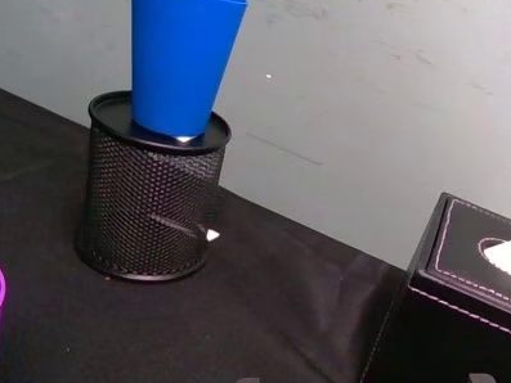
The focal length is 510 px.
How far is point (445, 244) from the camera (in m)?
0.290
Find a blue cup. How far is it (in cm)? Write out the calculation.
Position in the image: (187, 19)
Edge pixels: (132, 43), (224, 70)
Apparent size = √((224 − 132)² + (70 − 43)²) = 96 px
True size ≈ 5.0 cm
Depth = focal length × true size ÷ apparent size = 510 × 5.0 ÷ 96 = 26.6 cm
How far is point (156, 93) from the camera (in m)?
0.282
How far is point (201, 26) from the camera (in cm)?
26.2
